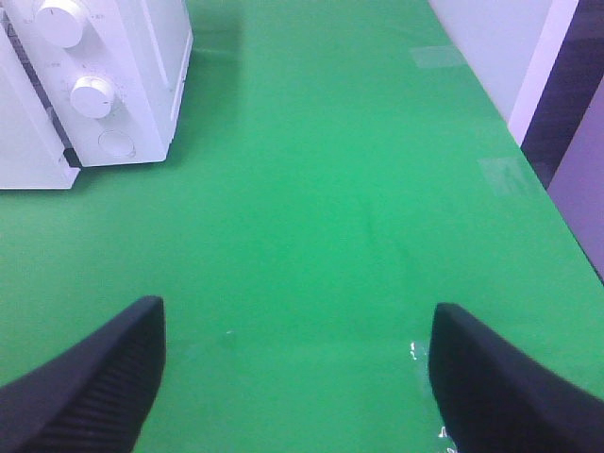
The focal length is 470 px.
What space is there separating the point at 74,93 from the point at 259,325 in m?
0.265

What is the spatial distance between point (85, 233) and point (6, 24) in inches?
7.68

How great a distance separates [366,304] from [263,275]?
0.095m

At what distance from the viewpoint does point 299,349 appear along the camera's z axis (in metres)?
0.378

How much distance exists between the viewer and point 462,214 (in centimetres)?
46.8

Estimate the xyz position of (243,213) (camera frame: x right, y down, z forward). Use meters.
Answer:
(-0.059, 0.005, 0.479)

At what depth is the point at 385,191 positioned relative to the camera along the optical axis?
494 mm

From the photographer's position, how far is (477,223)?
46.0 centimetres

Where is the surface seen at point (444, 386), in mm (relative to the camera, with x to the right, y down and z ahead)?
(34, 42, 112)

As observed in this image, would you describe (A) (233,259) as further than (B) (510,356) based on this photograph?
Yes

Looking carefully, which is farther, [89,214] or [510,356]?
[89,214]

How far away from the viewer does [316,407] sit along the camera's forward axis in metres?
0.347

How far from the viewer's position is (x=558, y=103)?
168.8 cm

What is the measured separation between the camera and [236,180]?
0.512 meters

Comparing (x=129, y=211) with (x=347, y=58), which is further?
(x=347, y=58)

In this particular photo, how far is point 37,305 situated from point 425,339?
1.086 ft

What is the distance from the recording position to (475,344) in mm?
98

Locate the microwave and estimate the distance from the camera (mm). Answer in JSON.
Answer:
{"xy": [152, 66], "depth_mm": 479}
